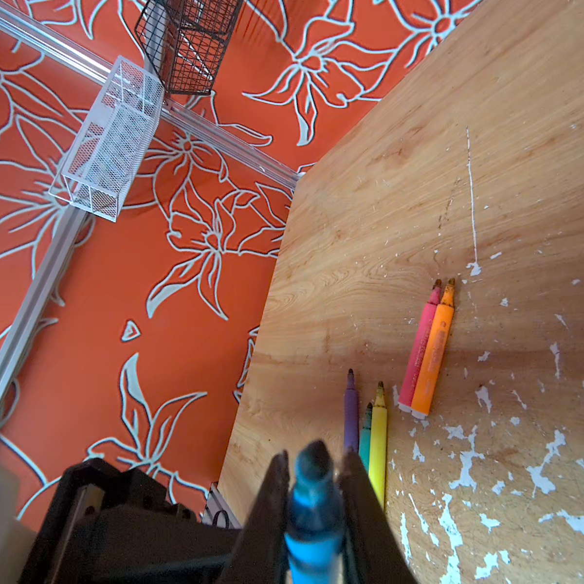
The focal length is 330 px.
To line up sideways with the purple pen at (x=350, y=410), should the gripper move to the left or to the right?
right
Does the straight-line distance between the gripper's fingertips and the blue pen at (x=313, y=531) exceed 5 cm?
no
If the robot picked up the purple pen at (x=350, y=410) and set it down at the blue pen at (x=313, y=531), would the object move farther from the camera or closer to the camera?
closer
